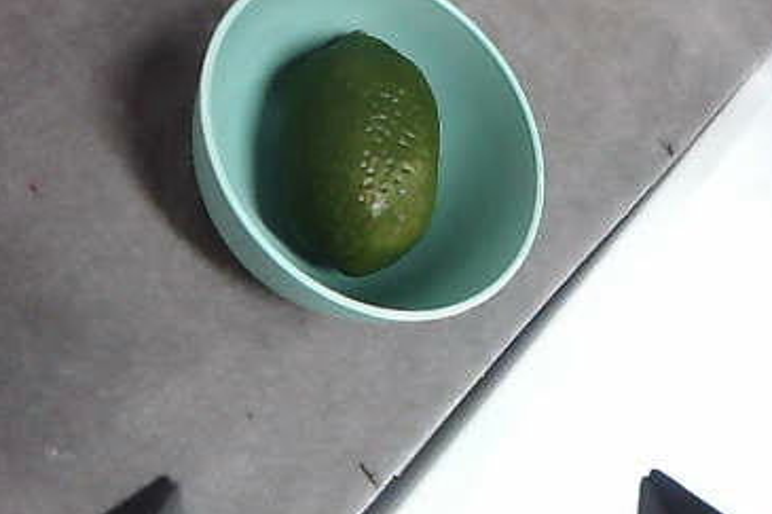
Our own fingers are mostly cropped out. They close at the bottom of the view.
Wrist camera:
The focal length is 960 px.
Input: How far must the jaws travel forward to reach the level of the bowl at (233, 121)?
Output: Roughly 22.1 centimeters ahead of the tips.
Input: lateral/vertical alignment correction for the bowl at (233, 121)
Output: I'd say 6.3 centimeters to the left and 0.3 centimeters up.
